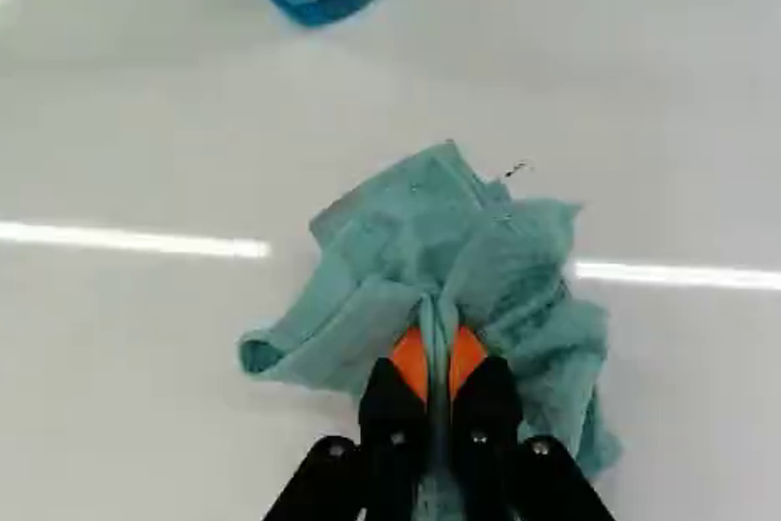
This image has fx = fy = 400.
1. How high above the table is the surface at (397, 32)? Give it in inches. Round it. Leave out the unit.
0
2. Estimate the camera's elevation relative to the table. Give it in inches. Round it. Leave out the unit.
9
